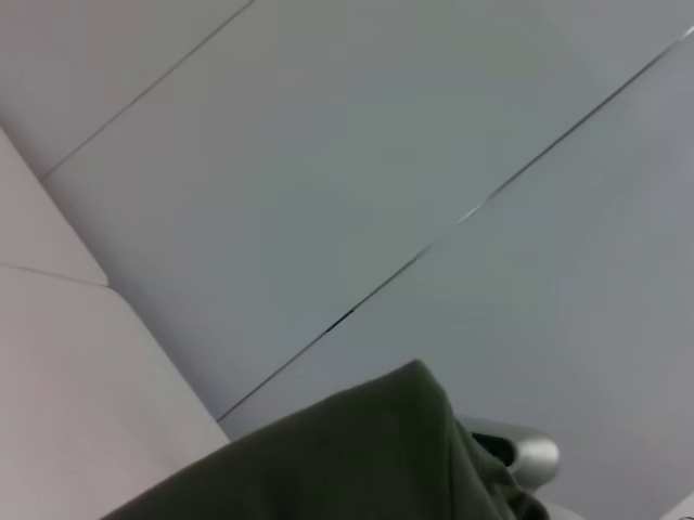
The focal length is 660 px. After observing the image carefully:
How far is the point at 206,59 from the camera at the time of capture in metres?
0.867

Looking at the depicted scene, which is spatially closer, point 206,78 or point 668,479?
point 668,479

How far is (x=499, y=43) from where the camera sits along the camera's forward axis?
827mm

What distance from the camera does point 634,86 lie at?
0.804m

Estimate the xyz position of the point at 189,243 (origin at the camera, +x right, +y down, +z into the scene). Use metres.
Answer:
(-0.192, -0.027, 0.845)

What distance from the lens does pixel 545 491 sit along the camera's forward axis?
76.2 centimetres

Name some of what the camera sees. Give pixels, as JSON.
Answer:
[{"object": "green cloth", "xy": [358, 455]}]

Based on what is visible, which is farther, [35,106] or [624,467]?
[35,106]

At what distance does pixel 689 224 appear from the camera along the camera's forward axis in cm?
78.0

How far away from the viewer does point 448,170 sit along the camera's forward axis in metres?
0.818

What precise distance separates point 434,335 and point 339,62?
367 mm

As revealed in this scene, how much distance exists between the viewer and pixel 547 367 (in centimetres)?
77.9

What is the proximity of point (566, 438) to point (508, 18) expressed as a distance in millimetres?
513

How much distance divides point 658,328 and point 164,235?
0.609 metres

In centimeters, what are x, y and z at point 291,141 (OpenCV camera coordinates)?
(-6.2, -15.8, 84.5)

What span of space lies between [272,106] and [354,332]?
308mm

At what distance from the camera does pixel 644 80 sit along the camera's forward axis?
2.636ft
